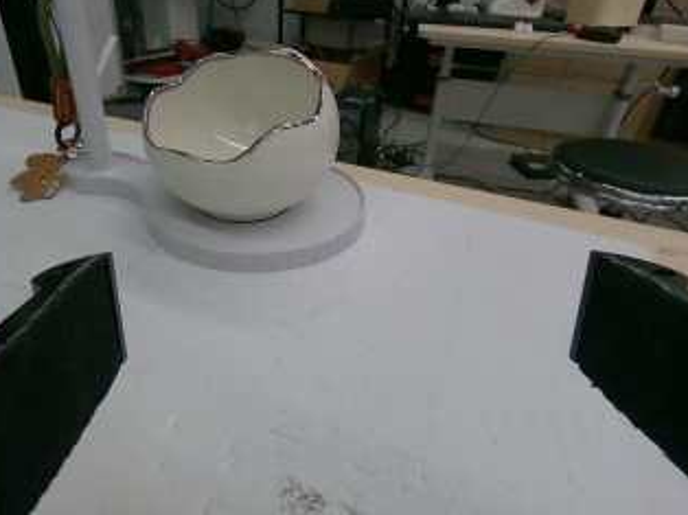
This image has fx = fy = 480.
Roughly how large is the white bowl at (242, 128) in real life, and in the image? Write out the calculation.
Real size ≈ 12.3 cm
Edges: (145, 146), (337, 128)
Size in the image = √((337 - 145)² + (146 - 128)²) = 193 px
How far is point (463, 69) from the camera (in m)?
2.075
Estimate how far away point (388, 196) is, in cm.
40.7
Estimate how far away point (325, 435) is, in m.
0.209
